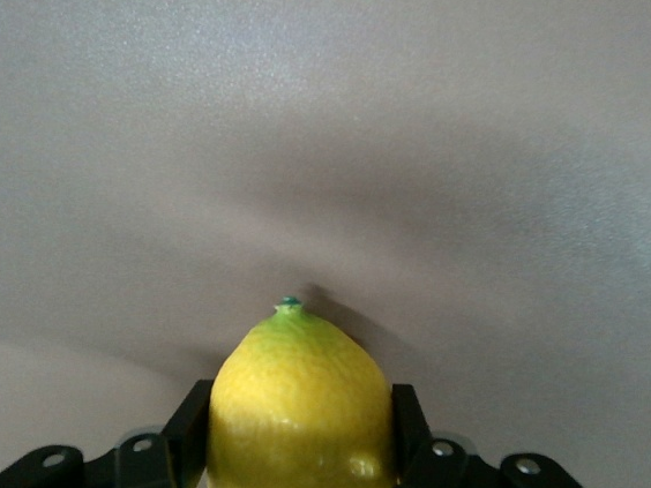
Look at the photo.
Q: Compared with point (84, 88), is the lemon closer to the camera? Answer yes or no. If something is missing from the image, reply unknown.
A: yes
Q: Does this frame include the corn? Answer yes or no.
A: no
